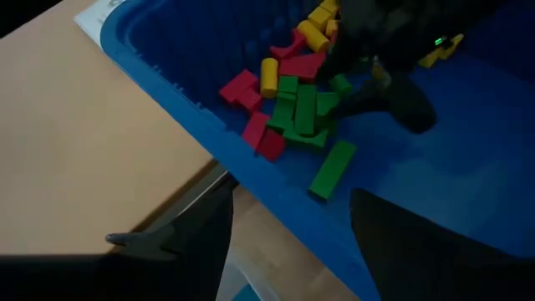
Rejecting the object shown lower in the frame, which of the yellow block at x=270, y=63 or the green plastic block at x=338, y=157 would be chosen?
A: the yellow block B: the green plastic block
A

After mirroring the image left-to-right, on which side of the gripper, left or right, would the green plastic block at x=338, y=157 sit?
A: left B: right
A

